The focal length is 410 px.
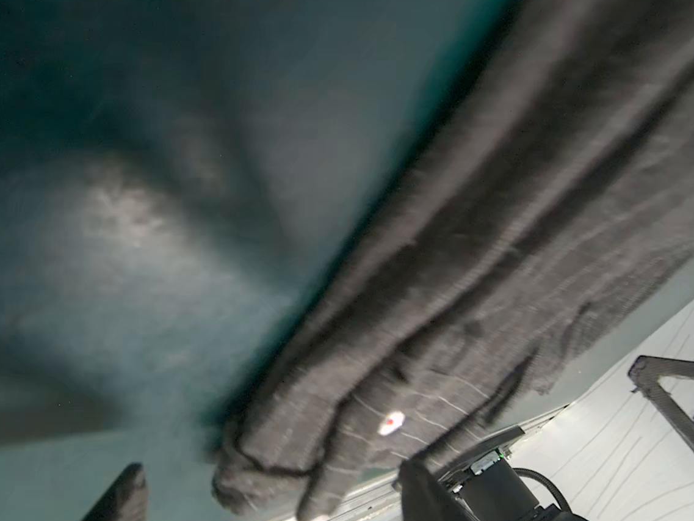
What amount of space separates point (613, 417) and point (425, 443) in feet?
1.980

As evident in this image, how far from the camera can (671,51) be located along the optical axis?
80 mm

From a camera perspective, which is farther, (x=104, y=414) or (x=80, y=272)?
(x=104, y=414)

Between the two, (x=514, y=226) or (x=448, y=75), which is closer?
(x=448, y=75)

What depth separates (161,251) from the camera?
6.7cm

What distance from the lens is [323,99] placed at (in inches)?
2.64

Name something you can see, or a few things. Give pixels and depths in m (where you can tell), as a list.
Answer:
- charcoal pinstriped shirt [549,207]
- teal bench [11,284]: 0.054 m

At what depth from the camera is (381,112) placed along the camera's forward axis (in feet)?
0.250

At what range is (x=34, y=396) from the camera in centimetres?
7.0

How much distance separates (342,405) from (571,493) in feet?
2.411

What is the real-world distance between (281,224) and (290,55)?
0.098 ft

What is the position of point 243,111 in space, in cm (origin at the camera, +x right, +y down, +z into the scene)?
(-1.6, -2.1, 6.0)

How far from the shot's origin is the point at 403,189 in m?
0.094

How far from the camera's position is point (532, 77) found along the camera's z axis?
0.082 meters

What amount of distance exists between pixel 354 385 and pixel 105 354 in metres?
0.067

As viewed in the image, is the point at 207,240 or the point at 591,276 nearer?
the point at 207,240

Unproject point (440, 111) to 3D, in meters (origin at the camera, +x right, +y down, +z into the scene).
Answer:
(0.017, -0.027, 0.084)

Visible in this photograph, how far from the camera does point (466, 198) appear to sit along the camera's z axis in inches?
3.95
